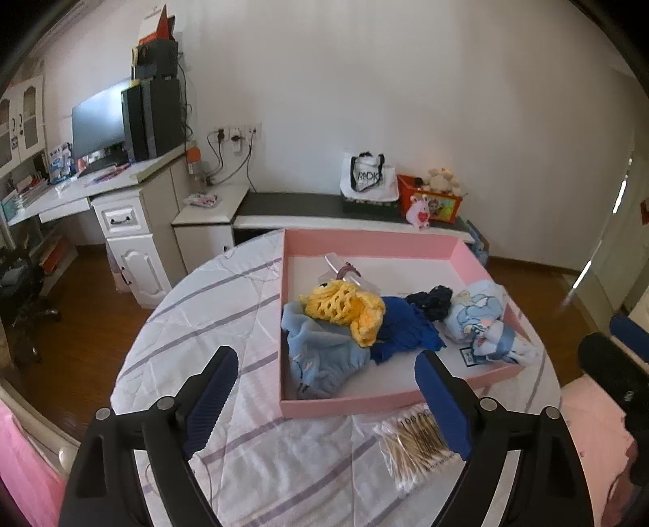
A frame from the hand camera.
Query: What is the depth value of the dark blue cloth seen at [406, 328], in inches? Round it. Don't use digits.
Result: Ten inches
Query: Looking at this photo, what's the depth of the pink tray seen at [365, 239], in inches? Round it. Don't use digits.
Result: Fourteen inches
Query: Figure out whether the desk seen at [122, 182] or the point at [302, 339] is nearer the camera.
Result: The point at [302, 339]
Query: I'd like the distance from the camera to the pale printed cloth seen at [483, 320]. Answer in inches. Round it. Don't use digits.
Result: Nine inches
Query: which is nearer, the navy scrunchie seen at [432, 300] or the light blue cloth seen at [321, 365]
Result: The light blue cloth
